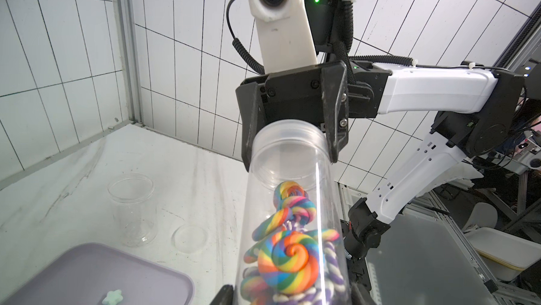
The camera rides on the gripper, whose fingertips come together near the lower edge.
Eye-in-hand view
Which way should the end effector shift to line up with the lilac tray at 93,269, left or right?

left

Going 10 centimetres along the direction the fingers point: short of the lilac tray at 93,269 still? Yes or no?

yes

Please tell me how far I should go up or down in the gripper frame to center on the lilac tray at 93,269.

18.8 centimetres down

